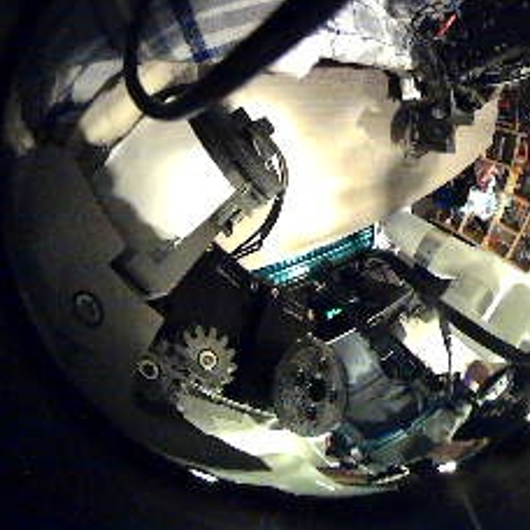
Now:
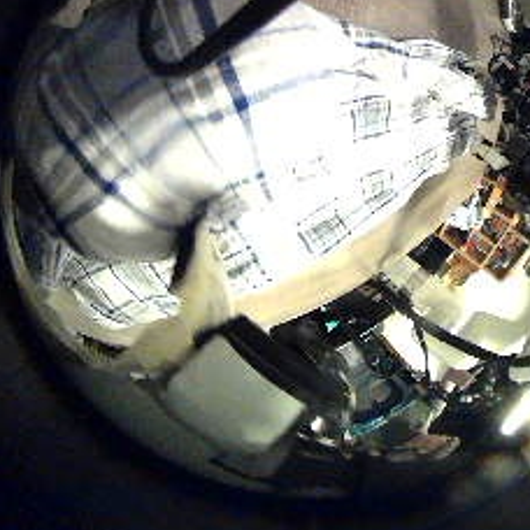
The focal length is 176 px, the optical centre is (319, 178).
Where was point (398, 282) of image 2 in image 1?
[410, 247]
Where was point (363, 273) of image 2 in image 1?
[352, 203]
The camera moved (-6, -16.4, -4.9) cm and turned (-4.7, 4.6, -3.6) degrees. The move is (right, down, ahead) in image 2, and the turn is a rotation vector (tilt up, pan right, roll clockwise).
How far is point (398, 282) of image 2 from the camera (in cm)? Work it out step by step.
In image 1: (410, 247)
Lens distortion: too large to triangulate
Estimated depth ≈ 43.9 cm
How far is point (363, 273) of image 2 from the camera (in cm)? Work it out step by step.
In image 1: (352, 203)
Lens distortion: too large to triangulate
Estimated depth ≈ 30.8 cm
